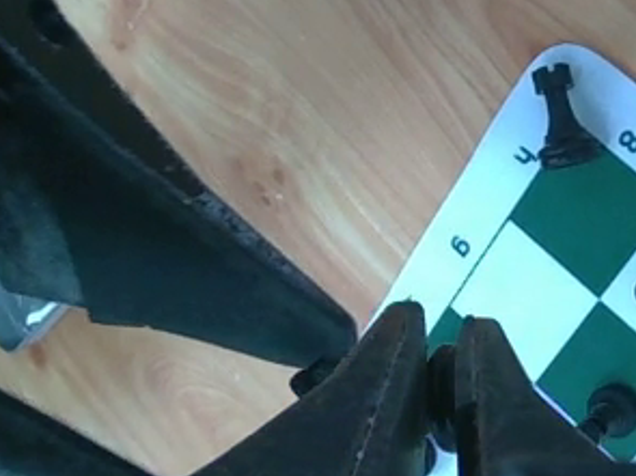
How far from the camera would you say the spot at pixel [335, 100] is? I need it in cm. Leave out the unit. 31.0
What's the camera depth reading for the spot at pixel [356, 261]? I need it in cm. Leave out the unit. 31.8
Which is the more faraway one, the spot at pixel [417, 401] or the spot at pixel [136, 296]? spot at pixel [136, 296]
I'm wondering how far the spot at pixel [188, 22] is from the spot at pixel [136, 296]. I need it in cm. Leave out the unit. 18.2
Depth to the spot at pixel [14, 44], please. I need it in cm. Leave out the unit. 15.6
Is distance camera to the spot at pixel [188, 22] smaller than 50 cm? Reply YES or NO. YES
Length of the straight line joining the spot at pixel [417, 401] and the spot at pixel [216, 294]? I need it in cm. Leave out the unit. 8.4
